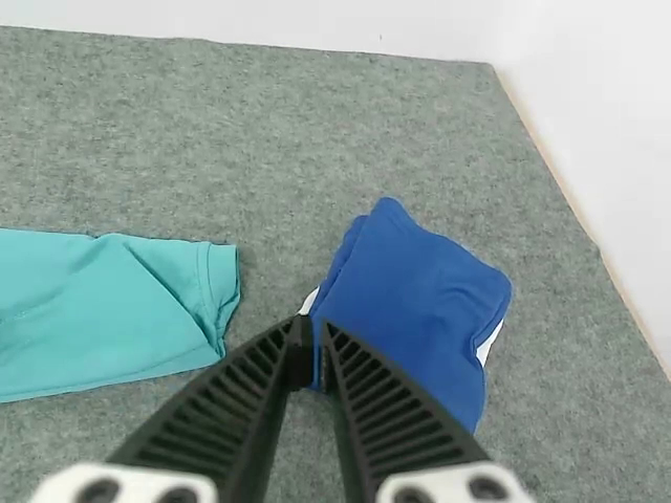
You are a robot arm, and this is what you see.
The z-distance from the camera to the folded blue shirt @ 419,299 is 38.8 centimeters.
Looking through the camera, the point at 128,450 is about 7.9 centimeters away.
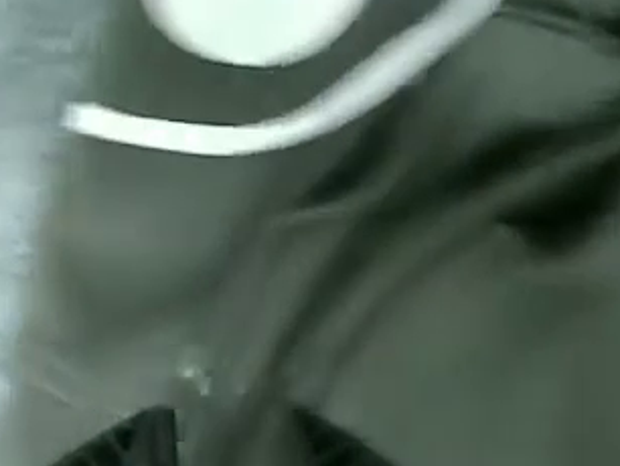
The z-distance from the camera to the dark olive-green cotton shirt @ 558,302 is 16.2 centimeters.
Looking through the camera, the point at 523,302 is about 16.1 centimeters away.
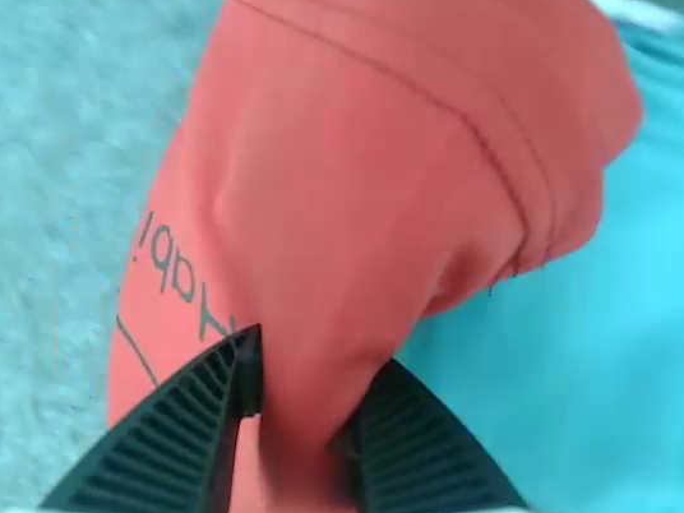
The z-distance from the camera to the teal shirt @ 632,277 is 21.0 centimeters.
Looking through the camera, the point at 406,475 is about 8.9 centimeters away.
